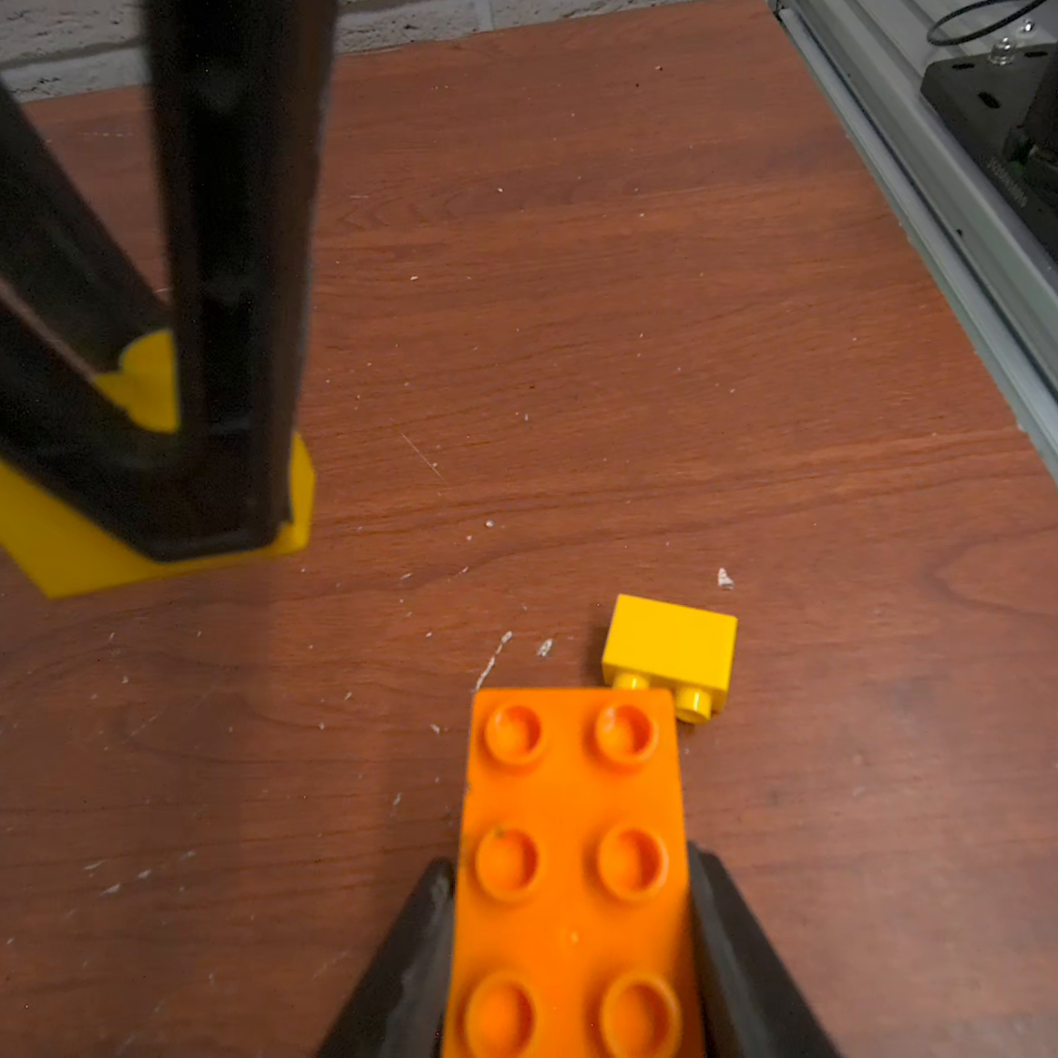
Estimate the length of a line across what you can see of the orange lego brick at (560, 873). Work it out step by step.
Real span ≈ 3.2 cm
Edge pixels: (458, 873), (687, 873)
Span in pixels = 687 − 458 = 229 px
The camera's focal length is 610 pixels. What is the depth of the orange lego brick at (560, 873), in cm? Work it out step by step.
Distance = focal length × real span ÷ span in pixels = 610 × 3.2 ÷ 229 = 8.5 cm
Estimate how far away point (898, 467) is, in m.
0.190
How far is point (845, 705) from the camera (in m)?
0.155
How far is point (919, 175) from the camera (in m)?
0.286
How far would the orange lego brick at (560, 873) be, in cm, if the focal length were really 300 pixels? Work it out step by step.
Distance = focal length × real span ÷ span in pixels = 300 × 3.2 ÷ 229 = 4.2 cm
